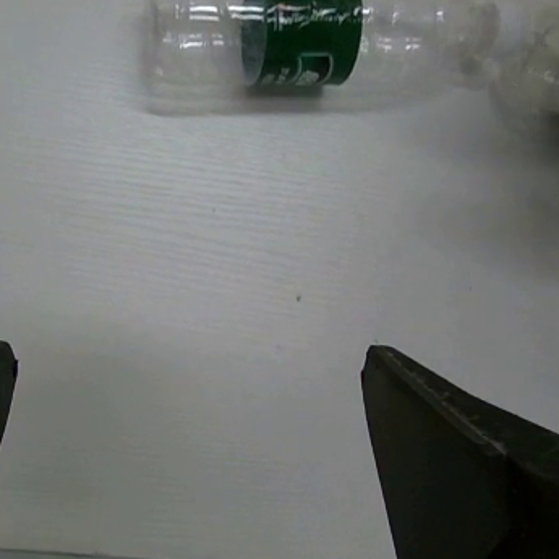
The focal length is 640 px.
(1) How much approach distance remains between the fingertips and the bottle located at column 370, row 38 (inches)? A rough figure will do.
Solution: 11 inches.
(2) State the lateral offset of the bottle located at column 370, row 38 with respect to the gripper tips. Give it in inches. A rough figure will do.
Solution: 4 inches right.
